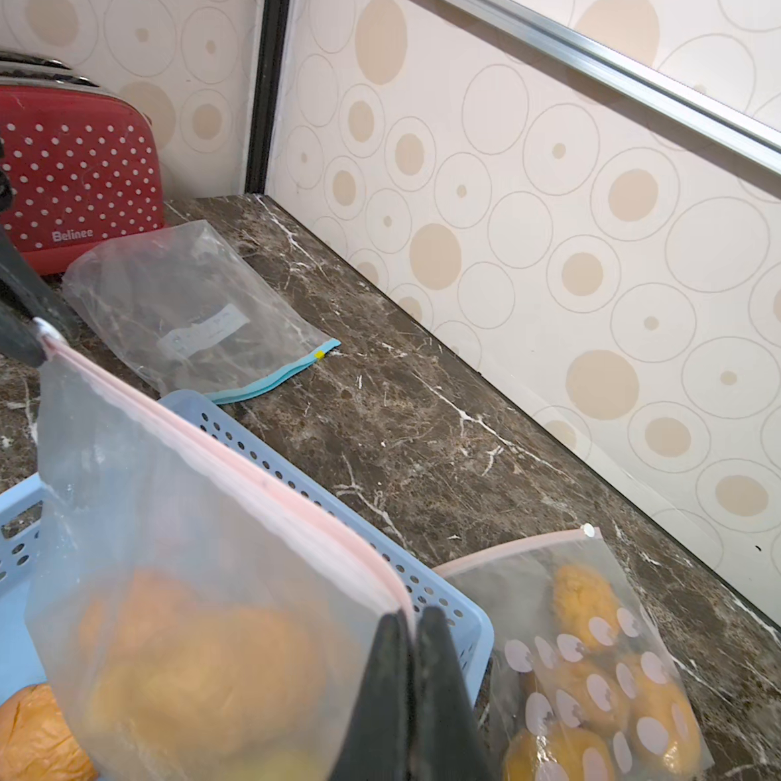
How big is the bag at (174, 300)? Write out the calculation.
True size ~ 26.7 cm
Opposite edges: (108, 240), (271, 388)
Apparent size = sqrt((271 - 108)**2 + (388 - 240)**2) = 220 px
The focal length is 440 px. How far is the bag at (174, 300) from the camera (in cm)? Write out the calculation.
Depth = focal length * true size / apparent size = 440 * 26.7 / 220 = 53.4 cm
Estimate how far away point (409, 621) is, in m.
0.087
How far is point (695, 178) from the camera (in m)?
0.519
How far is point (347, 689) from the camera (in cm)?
10.3
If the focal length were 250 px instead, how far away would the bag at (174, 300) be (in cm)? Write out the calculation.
Depth = focal length * true size / apparent size = 250 * 26.7 / 220 = 30.3 cm
